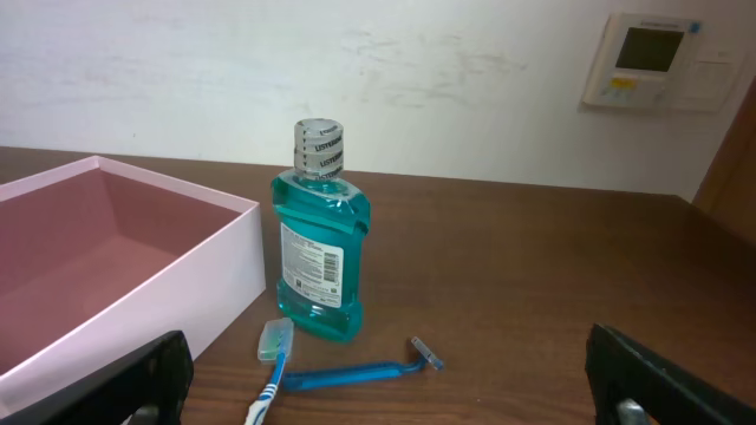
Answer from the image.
Counting only the direction the gripper points, the mouthwash is ahead of the jaw tips by 160 millimetres.
Relative to my fingers, the blue razor at pixel <298, 381> is on my left.
The TCP must translate sideways to align with the mouthwash, by 36 millimetres to the left.
The forward distance from the fingertips along the approach axis to the blue razor at pixel <298, 381> is 123 millimetres.
